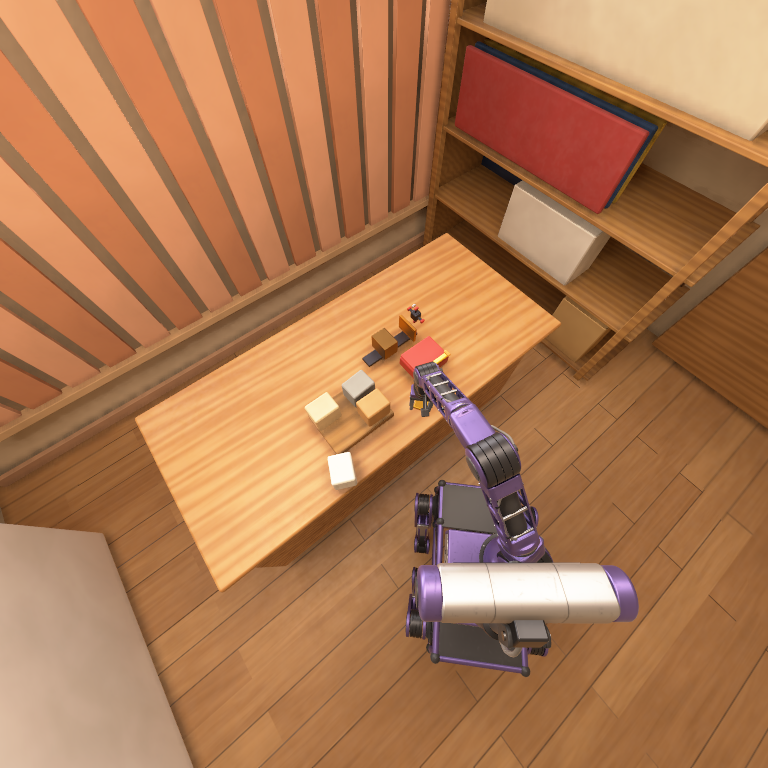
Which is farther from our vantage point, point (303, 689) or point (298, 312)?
point (298, 312)

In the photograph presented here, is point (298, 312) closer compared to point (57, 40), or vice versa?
point (57, 40)

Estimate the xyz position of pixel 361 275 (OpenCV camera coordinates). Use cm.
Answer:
(-17.4, -83.7, 268.1)

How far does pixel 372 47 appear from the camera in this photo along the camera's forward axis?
5.041 ft

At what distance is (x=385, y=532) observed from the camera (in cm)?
187.8

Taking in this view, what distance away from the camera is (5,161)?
1.101 meters

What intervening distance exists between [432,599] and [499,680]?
5.262ft

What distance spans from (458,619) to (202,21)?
180.8 centimetres

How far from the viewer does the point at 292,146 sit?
1.717 metres

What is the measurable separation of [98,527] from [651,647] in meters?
2.876

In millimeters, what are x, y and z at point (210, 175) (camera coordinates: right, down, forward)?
(-744, -895, 1491)

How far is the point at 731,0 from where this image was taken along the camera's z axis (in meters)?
1.015

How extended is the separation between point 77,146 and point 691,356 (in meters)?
3.270

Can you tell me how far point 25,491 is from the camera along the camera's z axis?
1994 millimetres

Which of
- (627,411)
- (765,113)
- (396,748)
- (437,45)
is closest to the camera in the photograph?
(765,113)

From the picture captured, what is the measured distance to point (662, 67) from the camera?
1204 mm

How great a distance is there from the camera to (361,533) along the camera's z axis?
187.7 cm

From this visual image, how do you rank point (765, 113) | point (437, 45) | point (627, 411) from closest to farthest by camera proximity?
1. point (765, 113)
2. point (437, 45)
3. point (627, 411)

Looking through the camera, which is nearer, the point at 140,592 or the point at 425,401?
the point at 425,401

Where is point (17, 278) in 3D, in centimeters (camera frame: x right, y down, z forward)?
(-139.6, -40.2, 132.3)

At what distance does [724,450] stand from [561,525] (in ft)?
3.731

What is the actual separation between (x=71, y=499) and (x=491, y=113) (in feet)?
10.135

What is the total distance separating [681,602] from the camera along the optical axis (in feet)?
5.646
